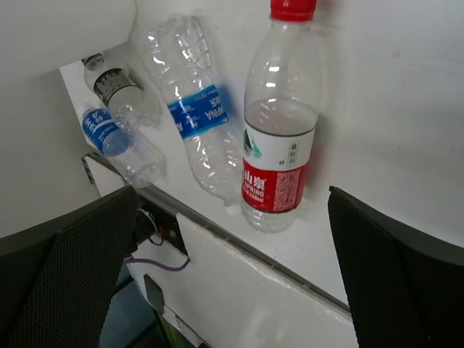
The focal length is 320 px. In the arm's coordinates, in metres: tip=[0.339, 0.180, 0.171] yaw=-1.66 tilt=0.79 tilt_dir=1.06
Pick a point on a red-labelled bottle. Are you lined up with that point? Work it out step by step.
Red-labelled bottle: pixel (284, 81)
Spot straight below the gripper: (377, 93)
Gap right in the picture: about -0.055 m
Gap up in the picture: about 0.007 m
Picture right, in the arm's axes = (cos(yaw), sin(yaw)) = (cos(-1.66), sin(-1.66)) = (-0.089, -0.996)
Picture up, in the arm's axes = (-sin(yaw), cos(yaw)) = (0.996, -0.089)
Move = gap right * picture right + gap up * picture up = -0.055 * (-0.089, -0.996) + 0.007 * (0.996, -0.089) = (0.012, 0.054) m
Target = tip + move = (0.339, 0.180) + (0.012, 0.054) = (0.351, 0.234) m
Distance to move = sqrt(0.012^2 + 0.054^2) = 0.055 m
Lined up (within 0.02 m)? 0.055 >= 0.02, so no
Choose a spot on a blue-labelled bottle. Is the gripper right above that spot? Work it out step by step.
Blue-labelled bottle: pixel (173, 50)
Spot straight below the gripper: (377, 93)
Gap right in the picture: about -0.202 m
Gap up in the picture: about 0.000 m
Picture right, in the arm's axes = (cos(yaw), sin(yaw)) = (cos(-1.66), sin(-1.66)) = (-0.089, -0.996)
Picture up, in the arm's axes = (-sin(yaw), cos(yaw)) = (0.996, -0.089)
Move = gap right * picture right + gap up * picture up = -0.202 * (-0.089, -0.996) + 0.000 * (0.996, -0.089) = (0.018, 0.201) m
Target = tip + move = (0.339, 0.180) + (0.018, 0.201) = (0.357, 0.381) m
Distance to move = sqrt(0.018^2 + 0.201^2) = 0.202 m
Lined up (within 0.02 m)? 0.202 >= 0.02, so no
